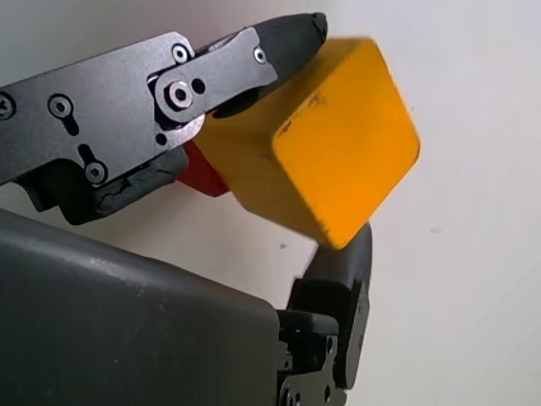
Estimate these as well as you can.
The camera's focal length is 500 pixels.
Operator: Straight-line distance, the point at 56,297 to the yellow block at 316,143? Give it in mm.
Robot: 90
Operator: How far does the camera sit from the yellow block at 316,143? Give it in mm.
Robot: 135
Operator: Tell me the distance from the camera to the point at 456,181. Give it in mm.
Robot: 359
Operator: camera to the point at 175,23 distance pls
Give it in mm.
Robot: 214
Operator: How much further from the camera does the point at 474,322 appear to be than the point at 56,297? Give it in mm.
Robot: 356
